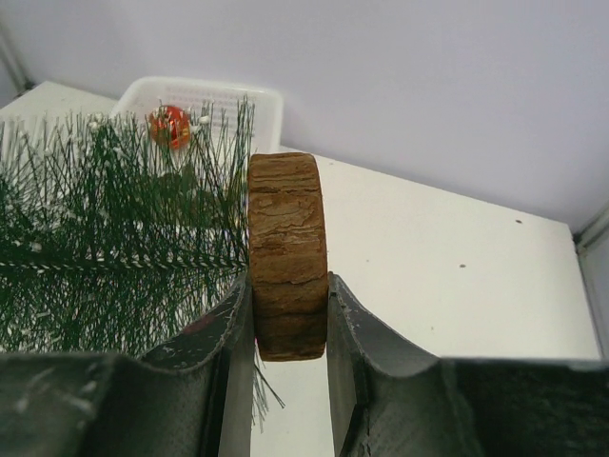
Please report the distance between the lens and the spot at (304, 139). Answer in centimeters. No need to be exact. Close to 73 cm.
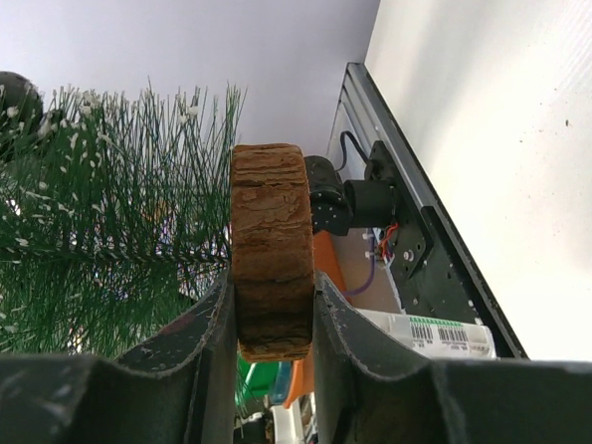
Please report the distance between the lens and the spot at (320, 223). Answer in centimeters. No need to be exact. Close to 46 cm.
